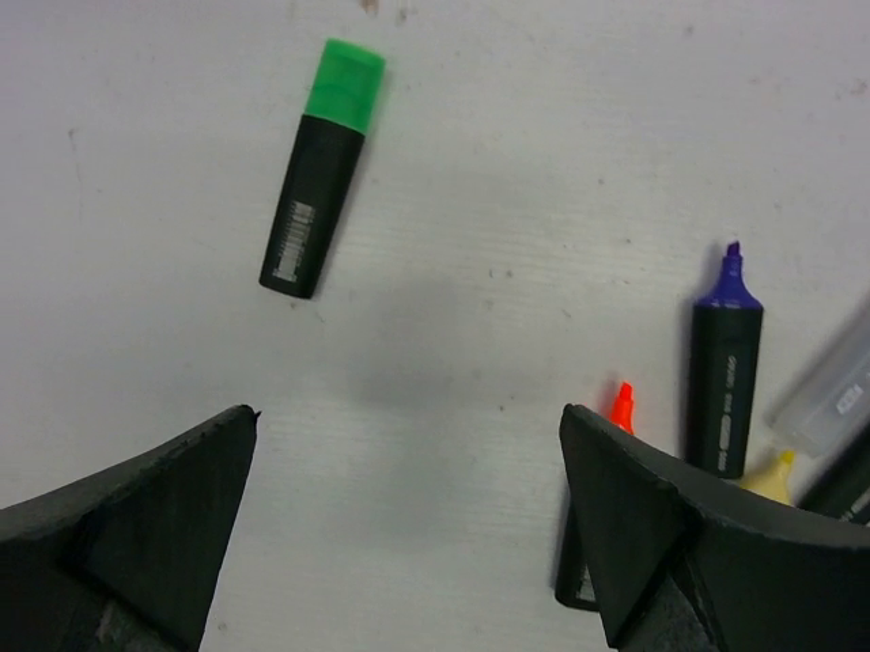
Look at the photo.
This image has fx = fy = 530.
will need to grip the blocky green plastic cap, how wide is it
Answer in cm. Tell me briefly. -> Roughly 2.5 centimetres.
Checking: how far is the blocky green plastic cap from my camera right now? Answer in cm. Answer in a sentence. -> That's 21.3 centimetres.
